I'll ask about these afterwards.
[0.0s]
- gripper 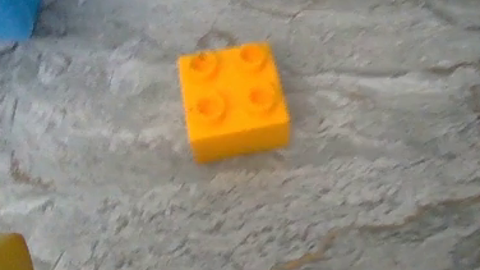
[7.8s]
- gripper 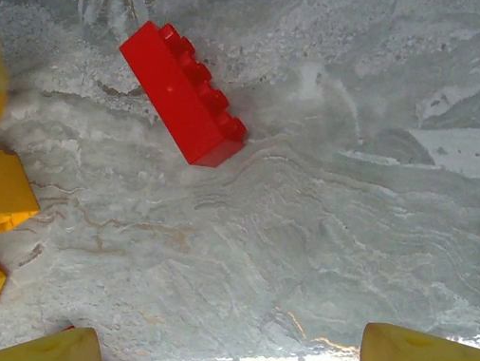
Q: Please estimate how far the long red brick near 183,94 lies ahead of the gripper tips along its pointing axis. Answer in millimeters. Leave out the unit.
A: 91
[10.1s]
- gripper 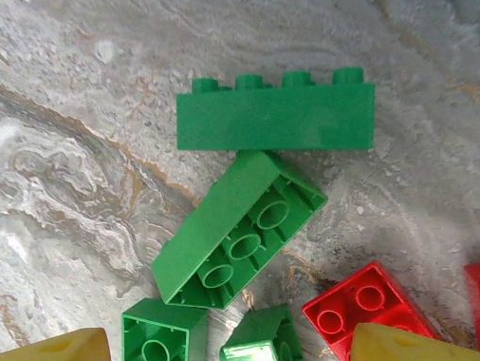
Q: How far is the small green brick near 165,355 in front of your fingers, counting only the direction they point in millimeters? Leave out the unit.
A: 47
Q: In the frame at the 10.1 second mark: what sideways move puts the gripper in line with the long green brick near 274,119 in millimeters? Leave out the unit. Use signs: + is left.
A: -14
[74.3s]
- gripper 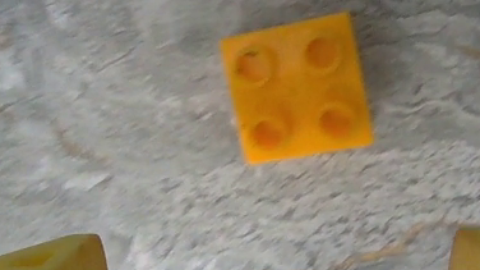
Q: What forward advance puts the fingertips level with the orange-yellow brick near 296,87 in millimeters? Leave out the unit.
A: 34
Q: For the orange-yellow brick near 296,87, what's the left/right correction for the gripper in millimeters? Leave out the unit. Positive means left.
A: -4
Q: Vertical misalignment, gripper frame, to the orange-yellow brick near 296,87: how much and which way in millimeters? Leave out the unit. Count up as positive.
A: +18
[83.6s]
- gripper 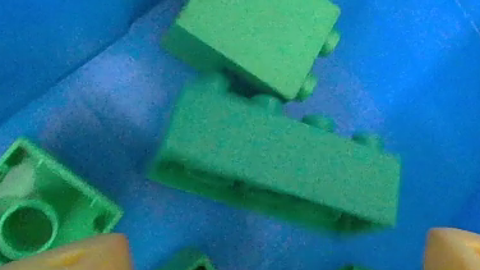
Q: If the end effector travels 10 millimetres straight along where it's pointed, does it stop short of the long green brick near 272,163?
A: yes
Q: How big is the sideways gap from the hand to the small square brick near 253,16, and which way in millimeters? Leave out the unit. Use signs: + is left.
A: +6
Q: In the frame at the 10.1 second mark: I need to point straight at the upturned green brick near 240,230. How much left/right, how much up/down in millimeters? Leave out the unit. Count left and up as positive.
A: -4, +8
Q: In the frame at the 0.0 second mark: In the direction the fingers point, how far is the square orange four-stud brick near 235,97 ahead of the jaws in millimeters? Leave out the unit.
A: 70
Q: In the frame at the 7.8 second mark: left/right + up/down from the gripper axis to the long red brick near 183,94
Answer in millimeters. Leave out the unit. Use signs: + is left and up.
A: +19, +47
